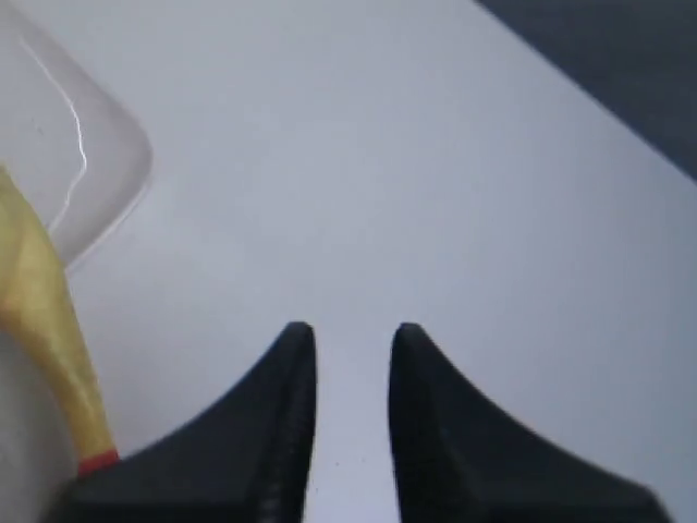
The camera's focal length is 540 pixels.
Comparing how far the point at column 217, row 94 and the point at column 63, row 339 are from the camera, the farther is the point at column 217, row 94.
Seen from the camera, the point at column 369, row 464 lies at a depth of 276 millimetres.
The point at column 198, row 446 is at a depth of 67 millimetres.
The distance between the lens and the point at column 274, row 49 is 364 millimetres.
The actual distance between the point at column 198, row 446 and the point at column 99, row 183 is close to 245 millimetres.
